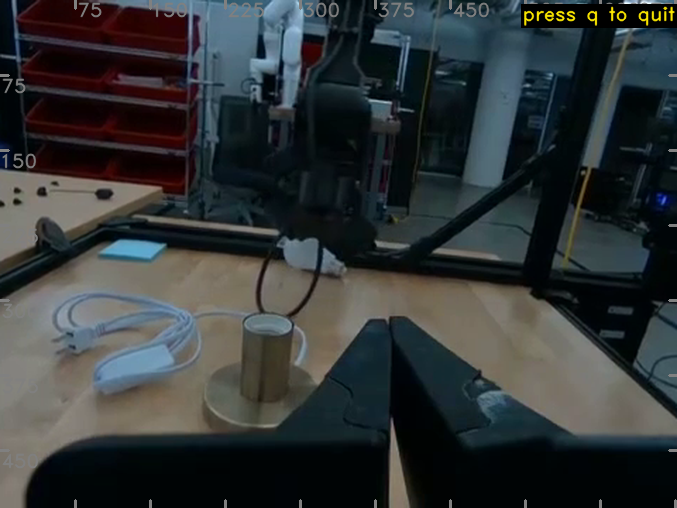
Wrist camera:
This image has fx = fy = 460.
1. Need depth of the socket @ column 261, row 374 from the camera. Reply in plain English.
Along the camera's viewing axis, the socket @ column 261, row 374 is 1.2 feet out.
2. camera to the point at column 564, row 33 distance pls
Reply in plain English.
From the viewpoint of this photo, the point at column 564, row 33 is 16.9 feet away.
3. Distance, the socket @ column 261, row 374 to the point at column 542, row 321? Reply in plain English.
The real-world distance between the socket @ column 261, row 374 and the point at column 542, row 321 is approximately 1.4 feet.
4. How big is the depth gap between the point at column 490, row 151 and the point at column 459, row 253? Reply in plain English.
Seen from the camera, the point at column 490, row 151 lies further off than the point at column 459, row 253 by about 14.9 feet.
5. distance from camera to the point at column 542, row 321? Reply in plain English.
From the look of it, the point at column 542, row 321 is 2.1 feet from the camera.
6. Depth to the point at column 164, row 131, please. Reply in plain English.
The point at column 164, row 131 has a depth from the camera of 11.1 feet.
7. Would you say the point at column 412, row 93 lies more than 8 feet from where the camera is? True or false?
True.
